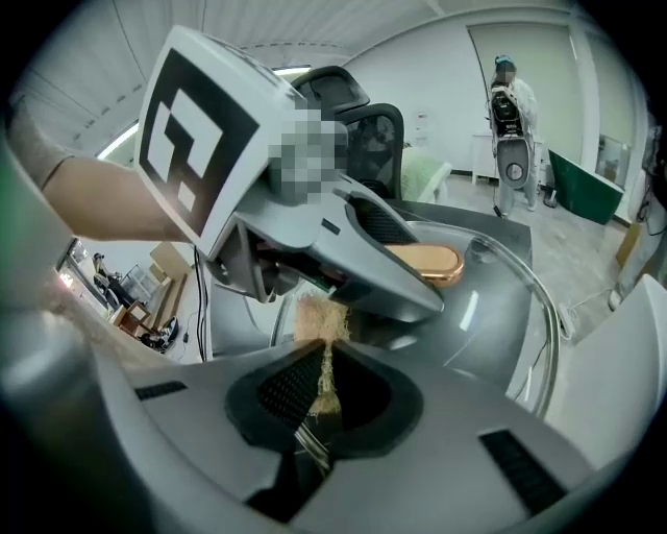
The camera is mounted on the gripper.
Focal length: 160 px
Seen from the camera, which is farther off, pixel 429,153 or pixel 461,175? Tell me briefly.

Farther: pixel 461,175

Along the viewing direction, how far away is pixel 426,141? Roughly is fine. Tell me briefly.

About 205 cm.

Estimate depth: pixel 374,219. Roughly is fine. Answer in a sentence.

The depth is 13 cm.

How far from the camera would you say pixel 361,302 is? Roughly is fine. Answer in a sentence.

Its depth is about 10 cm.

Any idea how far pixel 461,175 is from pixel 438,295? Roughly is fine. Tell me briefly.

approx 321 cm

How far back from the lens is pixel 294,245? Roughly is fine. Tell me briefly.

Roughly 7 cm.

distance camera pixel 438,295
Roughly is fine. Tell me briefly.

Maybe 11 cm.

